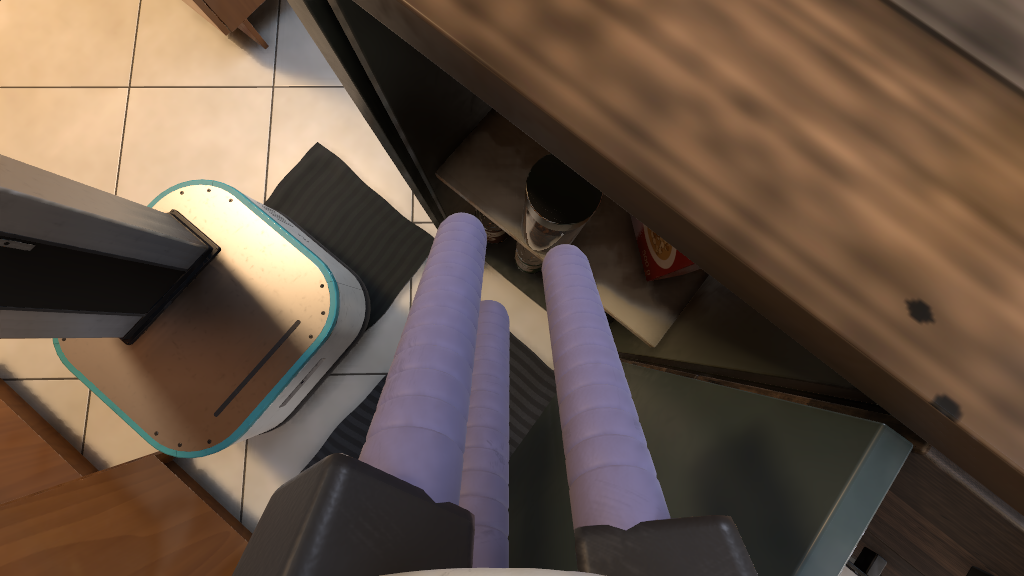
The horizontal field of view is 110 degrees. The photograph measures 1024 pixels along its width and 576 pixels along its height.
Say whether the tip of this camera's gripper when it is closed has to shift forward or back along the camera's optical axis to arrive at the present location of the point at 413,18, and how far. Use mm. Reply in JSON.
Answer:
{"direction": "forward", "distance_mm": 32}

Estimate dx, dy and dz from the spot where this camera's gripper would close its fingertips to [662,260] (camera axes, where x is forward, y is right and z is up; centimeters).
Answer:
(32.3, 19.4, 2.6)

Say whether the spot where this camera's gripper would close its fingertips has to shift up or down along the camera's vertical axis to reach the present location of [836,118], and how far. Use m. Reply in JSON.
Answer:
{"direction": "up", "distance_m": 0.067}

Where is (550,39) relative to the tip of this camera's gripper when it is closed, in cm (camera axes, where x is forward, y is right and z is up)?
(2.6, 2.0, 10.4)

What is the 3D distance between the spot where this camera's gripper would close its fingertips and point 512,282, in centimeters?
72.2

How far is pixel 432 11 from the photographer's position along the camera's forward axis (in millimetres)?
167

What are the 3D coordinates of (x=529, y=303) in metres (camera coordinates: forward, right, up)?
(1.043, 0.050, -0.044)

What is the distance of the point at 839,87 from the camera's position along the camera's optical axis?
16.6 cm

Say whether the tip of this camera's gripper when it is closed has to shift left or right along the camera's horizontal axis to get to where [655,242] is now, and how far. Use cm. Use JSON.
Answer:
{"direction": "right", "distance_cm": 18.8}

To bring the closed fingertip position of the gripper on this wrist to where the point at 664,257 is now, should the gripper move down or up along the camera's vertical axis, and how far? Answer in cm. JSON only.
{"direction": "up", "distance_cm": 2.9}

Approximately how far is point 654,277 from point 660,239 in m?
0.061

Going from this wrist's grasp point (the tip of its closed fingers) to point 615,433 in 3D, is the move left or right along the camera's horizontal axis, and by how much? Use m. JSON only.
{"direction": "right", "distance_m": 0.022}

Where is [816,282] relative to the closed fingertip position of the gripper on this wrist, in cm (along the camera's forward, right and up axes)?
(1.3, 13.1, -0.6)

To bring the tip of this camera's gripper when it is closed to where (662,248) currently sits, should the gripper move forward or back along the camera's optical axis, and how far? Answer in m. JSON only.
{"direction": "forward", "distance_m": 0.317}

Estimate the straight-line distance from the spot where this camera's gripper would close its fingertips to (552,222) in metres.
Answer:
0.251

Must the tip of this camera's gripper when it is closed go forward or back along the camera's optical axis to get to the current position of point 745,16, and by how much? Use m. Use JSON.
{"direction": "forward", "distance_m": 0.029}

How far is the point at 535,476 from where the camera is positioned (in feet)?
1.914

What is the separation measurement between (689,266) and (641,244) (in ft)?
0.377

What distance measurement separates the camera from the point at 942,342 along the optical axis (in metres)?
0.152

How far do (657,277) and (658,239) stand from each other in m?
0.054
